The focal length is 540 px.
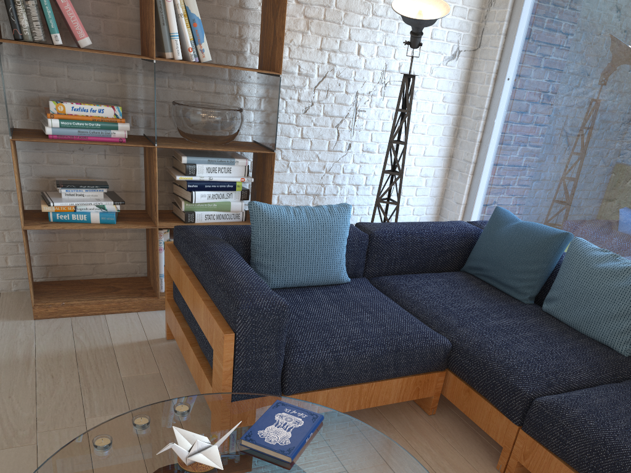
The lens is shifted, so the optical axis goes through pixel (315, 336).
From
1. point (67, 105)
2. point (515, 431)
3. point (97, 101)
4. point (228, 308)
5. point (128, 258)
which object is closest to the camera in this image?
point (228, 308)

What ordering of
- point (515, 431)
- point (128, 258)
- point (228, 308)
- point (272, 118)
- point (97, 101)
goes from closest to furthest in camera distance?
1. point (228, 308)
2. point (515, 431)
3. point (97, 101)
4. point (272, 118)
5. point (128, 258)

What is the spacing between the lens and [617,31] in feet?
9.56

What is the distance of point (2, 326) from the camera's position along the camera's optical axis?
9.15ft

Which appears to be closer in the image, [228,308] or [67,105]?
[228,308]

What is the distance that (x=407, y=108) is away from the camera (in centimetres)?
329

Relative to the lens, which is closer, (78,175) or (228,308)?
(228,308)

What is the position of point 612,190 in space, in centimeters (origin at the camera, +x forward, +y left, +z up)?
(303, -168, 83)

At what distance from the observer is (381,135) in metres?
3.73

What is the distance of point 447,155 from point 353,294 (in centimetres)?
201

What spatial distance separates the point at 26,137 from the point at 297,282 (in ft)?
4.80

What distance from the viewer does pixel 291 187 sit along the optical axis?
3.62 meters

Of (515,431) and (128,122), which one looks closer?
(515,431)

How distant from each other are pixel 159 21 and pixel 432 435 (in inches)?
93.1

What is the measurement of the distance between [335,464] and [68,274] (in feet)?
8.12

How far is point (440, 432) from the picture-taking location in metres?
2.39

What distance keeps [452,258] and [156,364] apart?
1760 millimetres

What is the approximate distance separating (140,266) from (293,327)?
164 centimetres

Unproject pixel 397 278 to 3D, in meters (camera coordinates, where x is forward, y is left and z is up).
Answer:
(2.90, -0.44, 0.31)

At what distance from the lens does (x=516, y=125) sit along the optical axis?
3.59 metres

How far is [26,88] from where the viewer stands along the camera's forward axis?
2762mm

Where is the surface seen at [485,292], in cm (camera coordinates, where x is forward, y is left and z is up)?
(284, -90, 23)

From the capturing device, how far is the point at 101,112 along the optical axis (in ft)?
8.70
